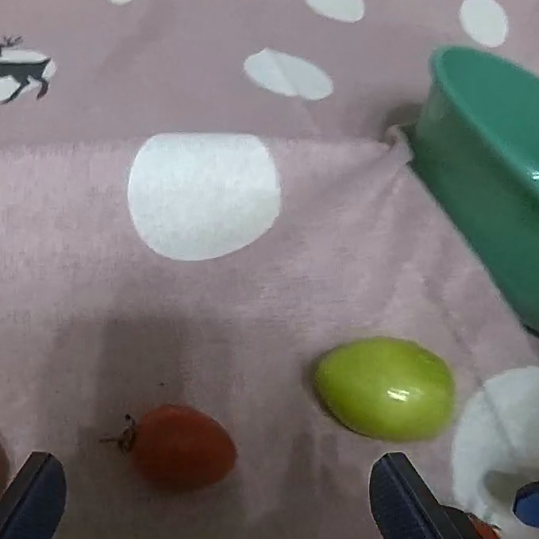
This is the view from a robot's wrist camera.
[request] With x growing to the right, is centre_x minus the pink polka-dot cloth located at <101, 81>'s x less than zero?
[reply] No
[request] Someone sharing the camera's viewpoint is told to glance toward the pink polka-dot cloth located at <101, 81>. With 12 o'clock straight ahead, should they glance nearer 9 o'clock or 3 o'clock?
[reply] 9 o'clock
